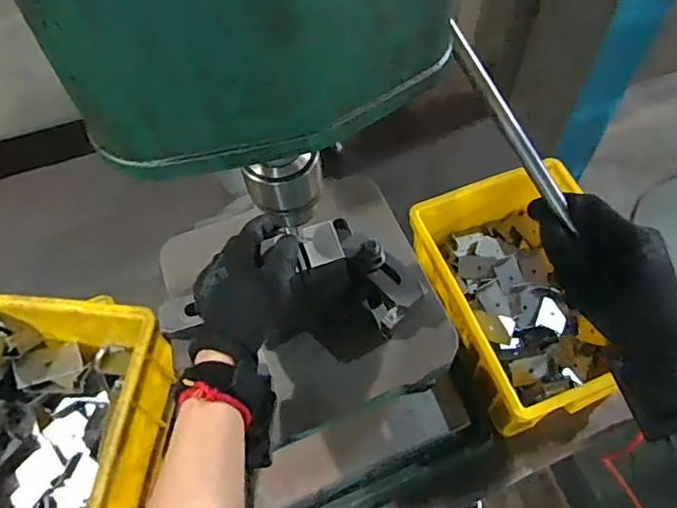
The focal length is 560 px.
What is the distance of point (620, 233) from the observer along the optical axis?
1.107 ft

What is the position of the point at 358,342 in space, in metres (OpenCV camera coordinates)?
(0.022, 0.087, 0.555)

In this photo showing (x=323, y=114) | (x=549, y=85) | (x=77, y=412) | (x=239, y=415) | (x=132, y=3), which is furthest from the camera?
(x=549, y=85)

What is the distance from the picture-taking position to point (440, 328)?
0.545 metres

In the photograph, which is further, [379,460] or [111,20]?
[379,460]

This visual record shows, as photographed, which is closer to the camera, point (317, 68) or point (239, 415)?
point (317, 68)

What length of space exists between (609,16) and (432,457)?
96.8cm

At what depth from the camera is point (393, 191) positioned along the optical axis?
1055 mm

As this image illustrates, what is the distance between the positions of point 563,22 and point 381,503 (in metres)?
1.086

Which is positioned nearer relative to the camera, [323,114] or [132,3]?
[132,3]

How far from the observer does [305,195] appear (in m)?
0.417

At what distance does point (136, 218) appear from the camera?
0.989 m

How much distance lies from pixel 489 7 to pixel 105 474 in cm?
130.0

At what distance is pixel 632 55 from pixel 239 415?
1149 millimetres

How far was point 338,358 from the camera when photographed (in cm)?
55.0

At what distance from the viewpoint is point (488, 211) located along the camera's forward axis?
2.691ft

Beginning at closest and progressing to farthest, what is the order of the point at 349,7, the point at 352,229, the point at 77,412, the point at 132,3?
1. the point at 132,3
2. the point at 349,7
3. the point at 352,229
4. the point at 77,412

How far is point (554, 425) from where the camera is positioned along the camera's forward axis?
2.402 feet

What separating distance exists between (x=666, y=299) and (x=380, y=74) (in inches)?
9.20

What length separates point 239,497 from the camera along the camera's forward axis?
373 millimetres

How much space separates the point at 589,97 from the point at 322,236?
3.446 feet

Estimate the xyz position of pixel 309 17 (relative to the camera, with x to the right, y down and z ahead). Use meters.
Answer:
(-0.010, -0.084, 0.196)

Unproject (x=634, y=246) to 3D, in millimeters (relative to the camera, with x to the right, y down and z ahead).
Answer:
(185, -4, 331)
